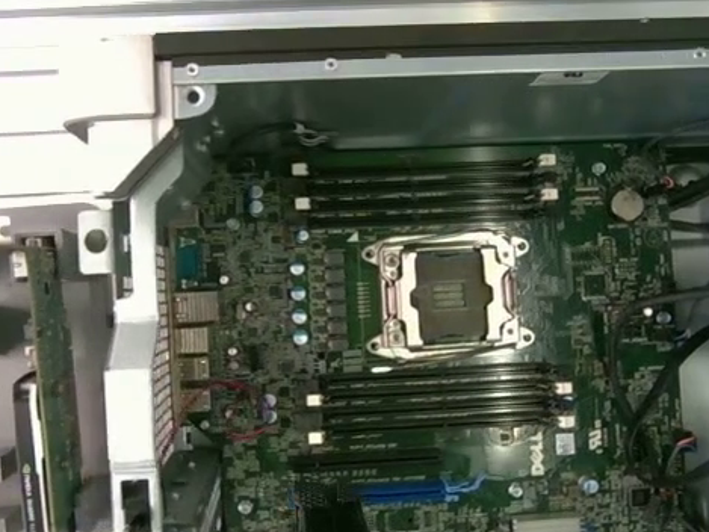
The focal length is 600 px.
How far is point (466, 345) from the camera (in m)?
0.36
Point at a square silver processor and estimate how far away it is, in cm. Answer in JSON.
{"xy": [446, 284], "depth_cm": 36.2}
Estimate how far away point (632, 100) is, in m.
0.29
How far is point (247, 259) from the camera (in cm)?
36.2
